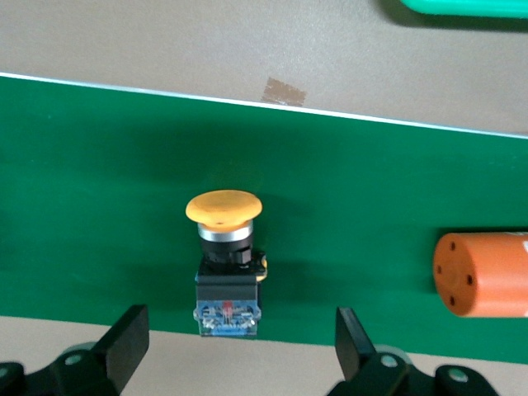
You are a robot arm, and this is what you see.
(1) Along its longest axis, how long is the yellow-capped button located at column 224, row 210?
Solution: 3.8 centimeters
